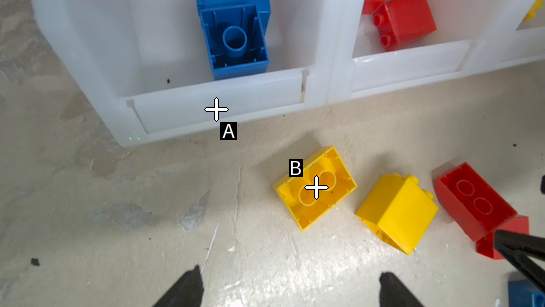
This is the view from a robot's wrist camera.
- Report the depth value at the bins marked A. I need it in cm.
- The camera is 13.9 cm from the bins marked A.
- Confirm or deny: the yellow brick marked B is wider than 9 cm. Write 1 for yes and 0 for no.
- 0
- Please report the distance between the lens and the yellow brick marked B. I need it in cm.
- 16.8 cm or so.
